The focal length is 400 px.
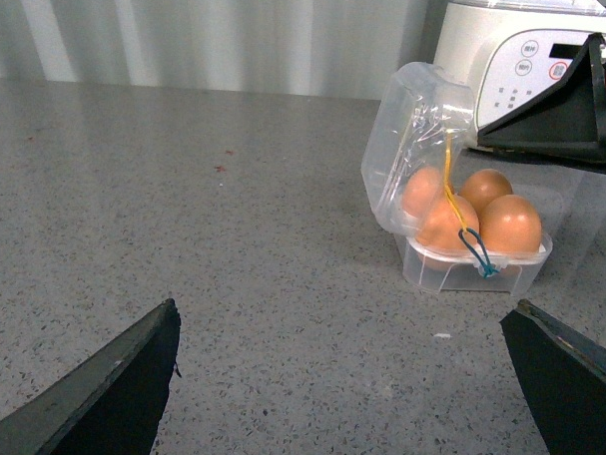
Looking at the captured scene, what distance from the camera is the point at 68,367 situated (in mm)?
208

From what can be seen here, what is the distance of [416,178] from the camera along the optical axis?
23.8 cm

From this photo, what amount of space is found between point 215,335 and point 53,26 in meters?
0.739

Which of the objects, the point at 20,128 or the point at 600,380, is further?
the point at 20,128

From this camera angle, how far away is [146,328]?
0.281 ft

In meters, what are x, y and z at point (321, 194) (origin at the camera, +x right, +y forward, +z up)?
(0.019, 0.400, 0.033)

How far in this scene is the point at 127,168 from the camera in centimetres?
43.5

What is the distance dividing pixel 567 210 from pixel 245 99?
0.542 metres

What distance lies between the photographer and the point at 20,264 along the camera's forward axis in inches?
11.07

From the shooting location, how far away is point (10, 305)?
246mm

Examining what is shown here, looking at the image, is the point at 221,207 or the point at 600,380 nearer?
the point at 600,380

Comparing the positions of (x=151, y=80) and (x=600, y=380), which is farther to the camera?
(x=151, y=80)

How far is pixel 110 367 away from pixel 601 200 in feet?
1.670

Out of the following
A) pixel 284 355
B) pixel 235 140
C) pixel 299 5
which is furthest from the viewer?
pixel 299 5

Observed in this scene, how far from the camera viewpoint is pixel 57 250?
0.299 metres

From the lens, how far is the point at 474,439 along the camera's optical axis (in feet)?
0.600

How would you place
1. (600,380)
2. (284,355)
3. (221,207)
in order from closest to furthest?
(600,380) < (284,355) < (221,207)

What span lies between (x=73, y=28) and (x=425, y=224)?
2.433ft

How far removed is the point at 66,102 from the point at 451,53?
23.51 inches

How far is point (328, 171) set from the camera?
0.450 metres

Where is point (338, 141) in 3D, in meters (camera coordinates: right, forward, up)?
(0.049, 0.541, 0.117)

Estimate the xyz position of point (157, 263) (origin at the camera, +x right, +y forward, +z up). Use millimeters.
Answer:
(-106, 289, -26)

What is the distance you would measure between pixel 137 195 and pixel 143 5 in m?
0.469
